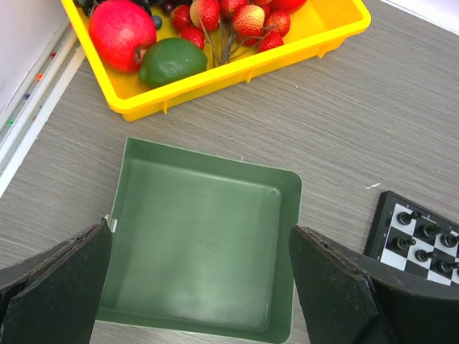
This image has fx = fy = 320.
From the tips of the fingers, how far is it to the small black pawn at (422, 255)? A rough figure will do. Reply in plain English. I'd put it at 362 mm.
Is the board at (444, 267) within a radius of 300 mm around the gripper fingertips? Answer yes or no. No.
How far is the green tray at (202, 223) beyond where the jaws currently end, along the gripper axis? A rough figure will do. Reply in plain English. About 134 mm along the axis.
